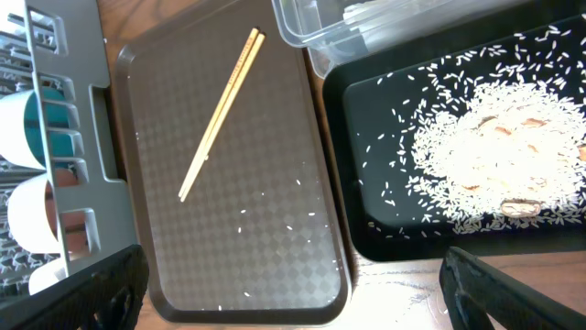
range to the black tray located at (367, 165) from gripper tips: 23.3 cm
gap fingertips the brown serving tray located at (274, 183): 25.9 cm
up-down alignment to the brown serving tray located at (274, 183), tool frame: down by 9.7 cm
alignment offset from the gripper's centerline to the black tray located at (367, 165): right by 8.0 cm; down by 6.0 cm
